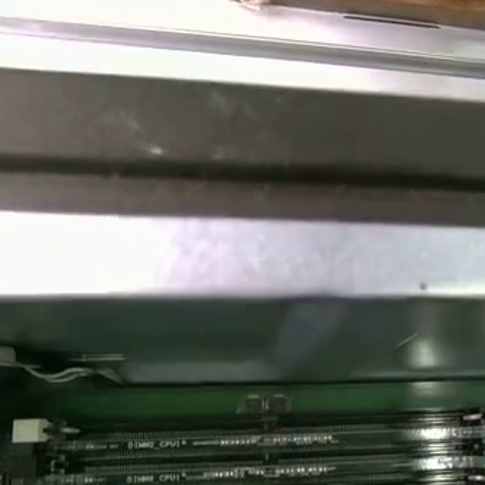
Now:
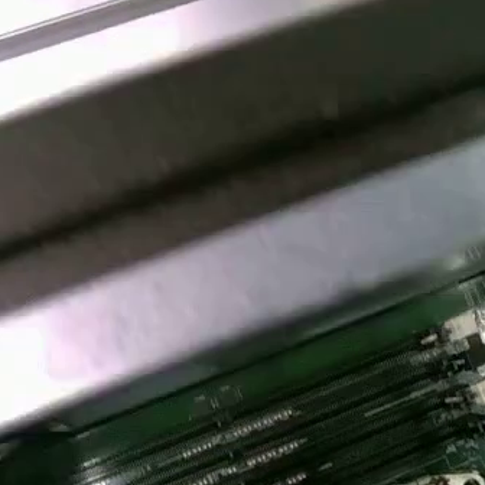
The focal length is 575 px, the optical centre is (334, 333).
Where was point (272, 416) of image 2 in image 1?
[312, 436]
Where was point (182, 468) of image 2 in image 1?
[216, 453]
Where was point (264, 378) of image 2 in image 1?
[317, 399]
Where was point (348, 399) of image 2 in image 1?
[384, 444]
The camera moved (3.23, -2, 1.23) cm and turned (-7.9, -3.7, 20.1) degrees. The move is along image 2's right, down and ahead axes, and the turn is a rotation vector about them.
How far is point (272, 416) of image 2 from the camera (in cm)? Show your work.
In image 1: (312, 436)
Lens distortion: small
Corrected for the turn = (312, 436) rotated by (7.9, 3.7, -20.1) degrees = (371, 352)
Disparity in x = 371 - 272 = 99 px
Pixels from centre = 371 - 334 = 37 px
Depth = (focal length × move right - pixels from centre × move ahead) / disparity = (575 × 3.23 - 37 × 1.23) / 99 = (1857.25 - 45.51) / 99 = 1811.74 / 99 = 18.3 cm
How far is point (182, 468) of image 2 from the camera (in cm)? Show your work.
In image 1: (216, 453)
Lens distortion: small
Corrected for the turn = (216, 453) rotated by (7.9, 3.7, -20.1) degrees = (289, 399)
Disparity in x = 289 - 182 = 107 px
Pixels from centre = 289 - 334 = -45 px
Depth = (focal length × move right - pixels from centre × move ahead) / disparity = (575 × 3.23 - (-45) × 1.23) / 107 = (1857.25 - (-55.35)) / 107 = 1912.6 / 107 = 17.9 cm
